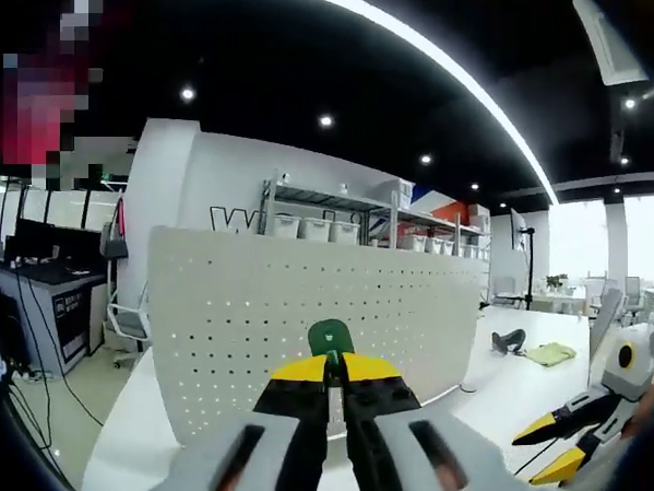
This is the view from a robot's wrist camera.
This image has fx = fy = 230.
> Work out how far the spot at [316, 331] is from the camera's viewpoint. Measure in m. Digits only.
0.13
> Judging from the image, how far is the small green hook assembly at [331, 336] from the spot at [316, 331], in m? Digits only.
0.01
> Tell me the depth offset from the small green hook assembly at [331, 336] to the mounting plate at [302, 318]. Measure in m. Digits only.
0.19
